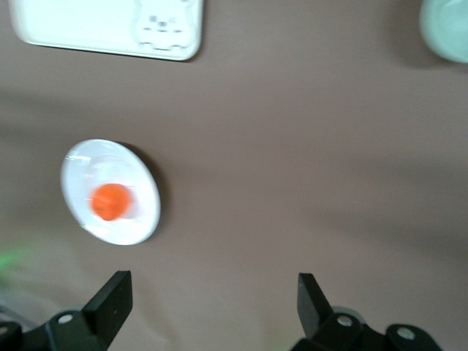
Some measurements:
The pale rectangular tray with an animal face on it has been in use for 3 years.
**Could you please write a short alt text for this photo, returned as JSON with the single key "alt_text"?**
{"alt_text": "A wrist camera view of a small orange item on a white round dish, with a pale tray and a mint-green dish partly in view and black gripper fingers below."}

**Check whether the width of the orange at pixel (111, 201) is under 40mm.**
No

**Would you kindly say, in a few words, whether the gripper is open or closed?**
It is open

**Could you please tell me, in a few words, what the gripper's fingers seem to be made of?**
Black plastic or metal

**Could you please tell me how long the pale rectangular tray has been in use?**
The tray has been in use for 3 years.

